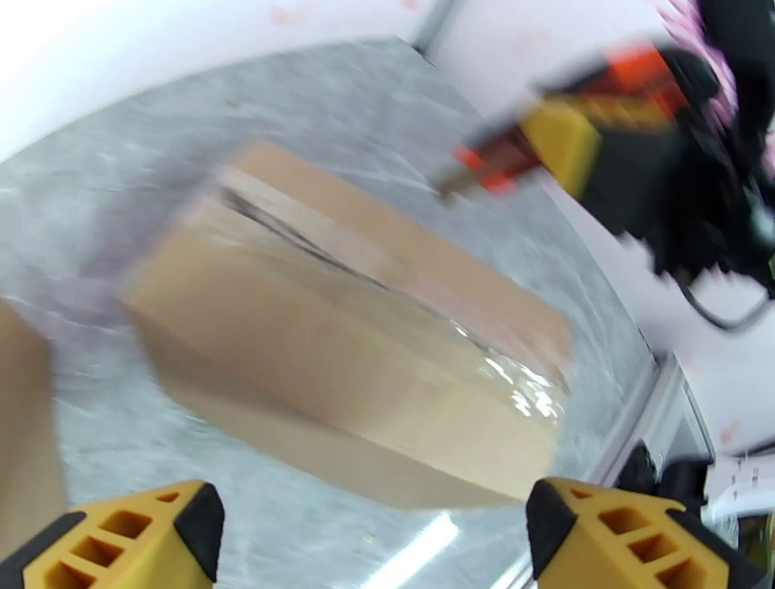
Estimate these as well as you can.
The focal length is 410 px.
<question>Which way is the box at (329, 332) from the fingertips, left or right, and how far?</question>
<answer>left 0.023 m</answer>
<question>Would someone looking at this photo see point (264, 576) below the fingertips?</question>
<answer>yes</answer>
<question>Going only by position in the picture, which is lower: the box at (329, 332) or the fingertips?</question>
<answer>the fingertips</answer>
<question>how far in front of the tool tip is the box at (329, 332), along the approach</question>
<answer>0.097 m</answer>
